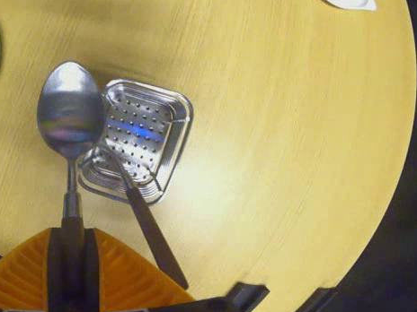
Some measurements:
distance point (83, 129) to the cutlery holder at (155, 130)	16.5 centimeters
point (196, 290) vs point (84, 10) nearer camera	point (84, 10)
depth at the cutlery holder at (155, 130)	30.8 centimeters
